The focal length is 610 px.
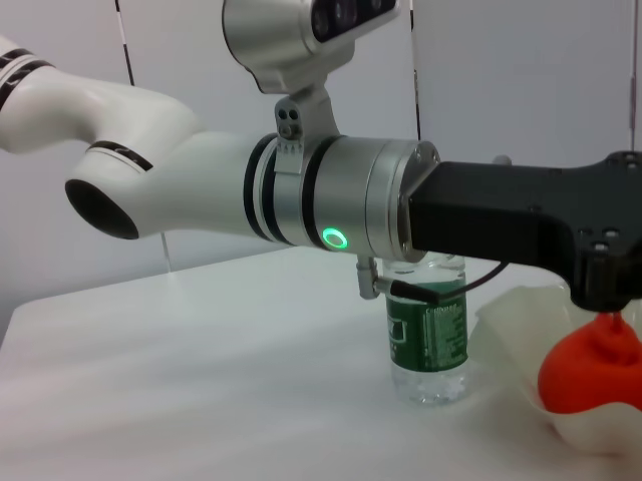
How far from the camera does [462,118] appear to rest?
82.0cm

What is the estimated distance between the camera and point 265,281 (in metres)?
0.762

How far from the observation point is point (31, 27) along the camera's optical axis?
741 millimetres

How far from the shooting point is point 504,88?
2.388ft

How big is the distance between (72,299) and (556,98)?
0.618 meters

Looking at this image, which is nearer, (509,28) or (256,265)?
(509,28)

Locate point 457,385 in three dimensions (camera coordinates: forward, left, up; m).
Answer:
(0.453, -0.097, -0.107)

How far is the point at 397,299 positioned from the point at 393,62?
55.2cm

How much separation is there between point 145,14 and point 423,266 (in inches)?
21.73

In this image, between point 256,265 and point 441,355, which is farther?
point 256,265

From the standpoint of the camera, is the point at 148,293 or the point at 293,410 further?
the point at 148,293

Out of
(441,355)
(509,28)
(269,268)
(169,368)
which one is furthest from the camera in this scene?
(269,268)

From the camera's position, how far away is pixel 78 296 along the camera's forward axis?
78.1cm

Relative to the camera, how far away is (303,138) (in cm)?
30.6

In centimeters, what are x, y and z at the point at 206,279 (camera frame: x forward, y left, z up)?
(79.4, 15.9, -4.9)

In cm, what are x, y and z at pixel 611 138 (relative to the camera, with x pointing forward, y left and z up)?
(59.0, -27.3, 9.9)

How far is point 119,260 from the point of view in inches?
33.02

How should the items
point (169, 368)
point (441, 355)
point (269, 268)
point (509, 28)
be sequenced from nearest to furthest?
1. point (441, 355)
2. point (169, 368)
3. point (509, 28)
4. point (269, 268)

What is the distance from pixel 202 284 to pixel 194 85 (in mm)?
267

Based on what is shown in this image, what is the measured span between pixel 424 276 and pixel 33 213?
57.8cm

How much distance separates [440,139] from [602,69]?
12.34 inches

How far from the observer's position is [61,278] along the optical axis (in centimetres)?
82.0

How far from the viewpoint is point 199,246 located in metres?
0.869
